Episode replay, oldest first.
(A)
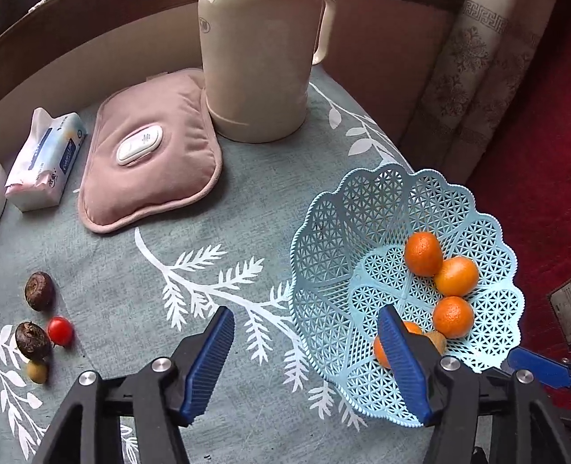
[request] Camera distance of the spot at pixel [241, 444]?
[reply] 6.6 inches.
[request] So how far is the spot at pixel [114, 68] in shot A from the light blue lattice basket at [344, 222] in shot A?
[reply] 17.7 inches.
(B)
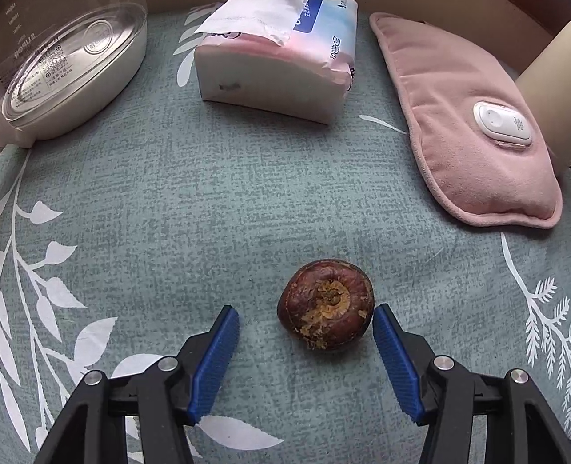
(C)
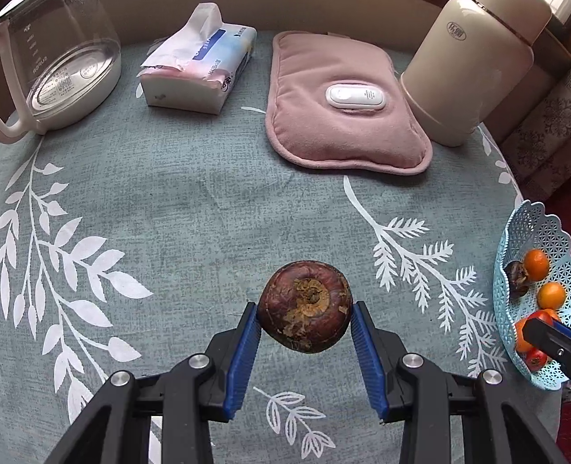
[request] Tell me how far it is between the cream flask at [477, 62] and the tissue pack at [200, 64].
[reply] 11.1 inches.
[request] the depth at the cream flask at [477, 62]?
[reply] 7.5 inches.
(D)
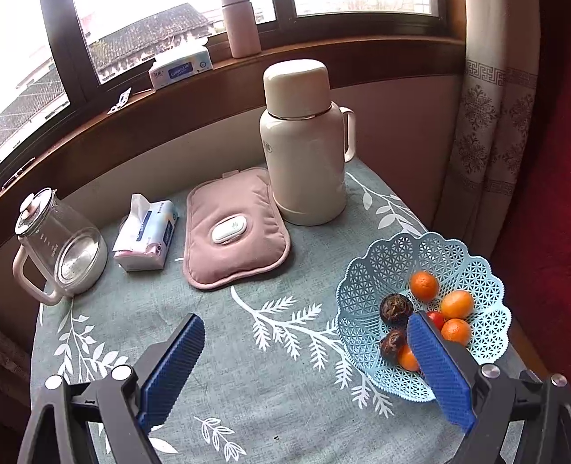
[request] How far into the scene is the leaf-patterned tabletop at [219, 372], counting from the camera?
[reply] 12.2 inches.
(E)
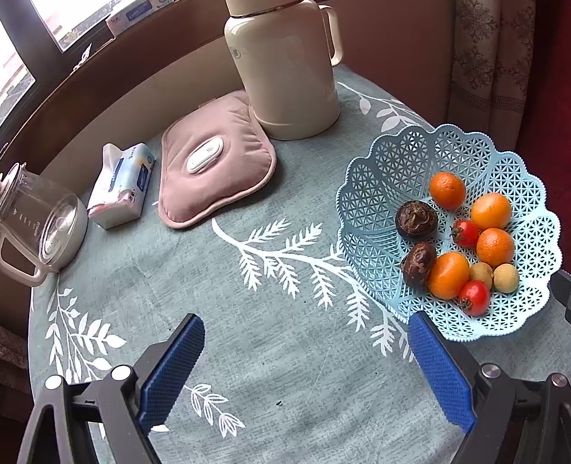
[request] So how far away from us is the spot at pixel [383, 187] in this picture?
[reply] 10.3 inches.
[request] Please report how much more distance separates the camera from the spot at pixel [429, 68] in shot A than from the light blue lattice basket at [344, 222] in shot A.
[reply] 15.9 inches.
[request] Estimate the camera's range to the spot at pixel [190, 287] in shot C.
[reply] 7.7 inches.
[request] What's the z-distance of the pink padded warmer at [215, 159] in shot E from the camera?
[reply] 13.0 inches.
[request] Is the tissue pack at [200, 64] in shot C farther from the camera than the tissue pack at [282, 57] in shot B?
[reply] Yep.
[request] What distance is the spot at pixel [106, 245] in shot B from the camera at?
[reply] 4.8 inches.
